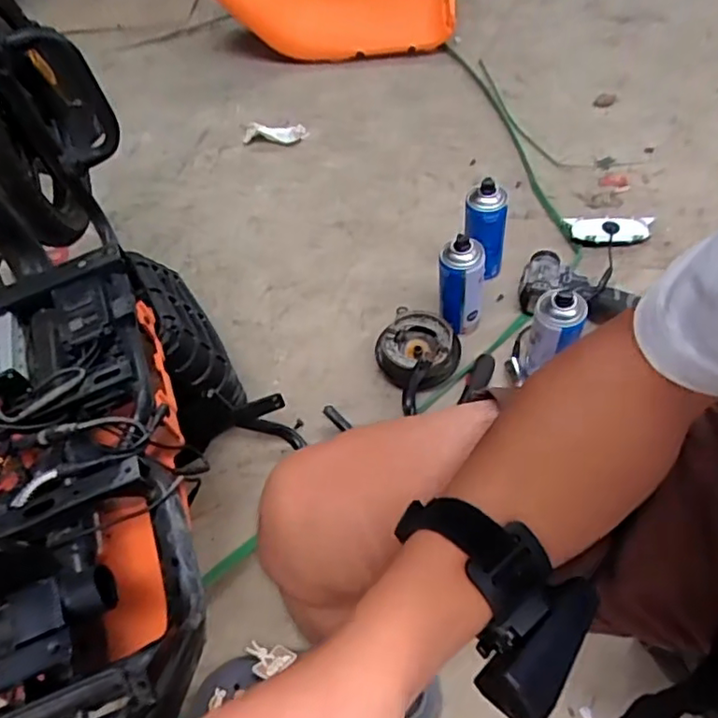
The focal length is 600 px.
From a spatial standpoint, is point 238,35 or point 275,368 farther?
point 238,35

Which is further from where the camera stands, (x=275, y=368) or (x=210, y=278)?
(x=210, y=278)

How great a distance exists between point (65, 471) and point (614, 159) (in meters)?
1.12

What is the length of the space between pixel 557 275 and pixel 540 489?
757 millimetres

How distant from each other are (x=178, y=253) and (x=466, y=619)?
3.459 ft

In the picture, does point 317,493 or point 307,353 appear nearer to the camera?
point 317,493

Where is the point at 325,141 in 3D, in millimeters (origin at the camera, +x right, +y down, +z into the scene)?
(-73, -481, 1328)

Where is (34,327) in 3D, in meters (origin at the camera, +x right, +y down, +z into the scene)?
(-0.394, -0.038, 0.728)

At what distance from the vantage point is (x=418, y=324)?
924 millimetres

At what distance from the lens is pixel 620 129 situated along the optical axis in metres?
1.24

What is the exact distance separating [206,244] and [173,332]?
45.6 cm

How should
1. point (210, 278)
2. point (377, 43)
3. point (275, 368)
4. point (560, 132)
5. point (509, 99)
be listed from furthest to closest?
point (377, 43) > point (509, 99) > point (560, 132) > point (210, 278) > point (275, 368)

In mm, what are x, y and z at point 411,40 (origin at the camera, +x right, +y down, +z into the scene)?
(135, -811, 1531)

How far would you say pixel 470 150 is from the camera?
4.051 ft

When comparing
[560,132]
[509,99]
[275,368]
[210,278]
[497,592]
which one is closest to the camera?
[497,592]

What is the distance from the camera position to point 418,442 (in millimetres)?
344

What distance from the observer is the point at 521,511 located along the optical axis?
0.28 meters

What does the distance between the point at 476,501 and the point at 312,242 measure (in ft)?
3.01

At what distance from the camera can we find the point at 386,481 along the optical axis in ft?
1.07

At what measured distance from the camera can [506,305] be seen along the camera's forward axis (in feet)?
3.30

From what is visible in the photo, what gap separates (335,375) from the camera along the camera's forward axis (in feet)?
3.08

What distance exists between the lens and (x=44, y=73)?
80.5 centimetres

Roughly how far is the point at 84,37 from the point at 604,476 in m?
1.96
